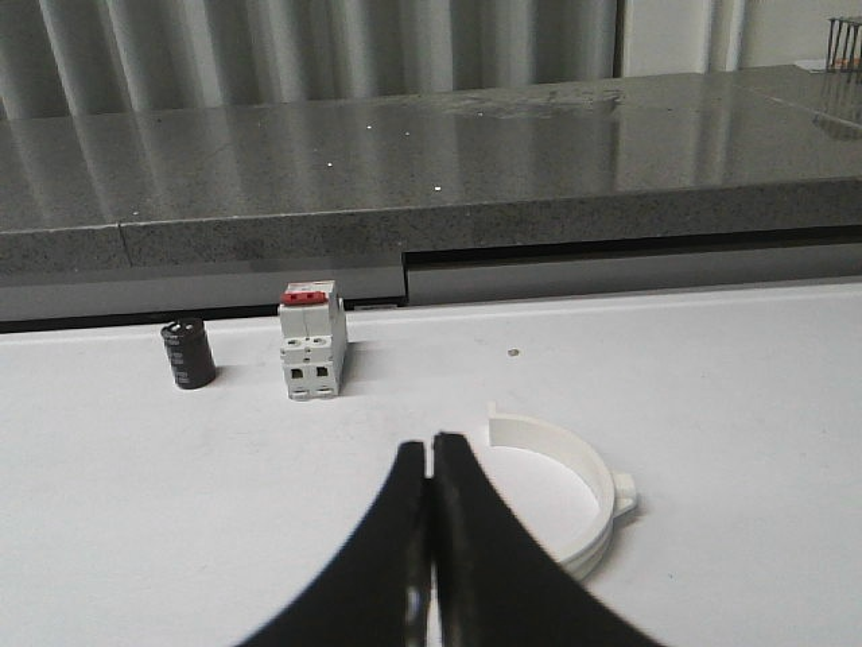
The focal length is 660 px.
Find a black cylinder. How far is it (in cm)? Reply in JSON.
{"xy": [186, 344], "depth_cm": 48.0}
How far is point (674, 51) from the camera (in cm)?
104.1
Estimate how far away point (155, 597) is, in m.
0.33
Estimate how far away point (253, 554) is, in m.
0.35
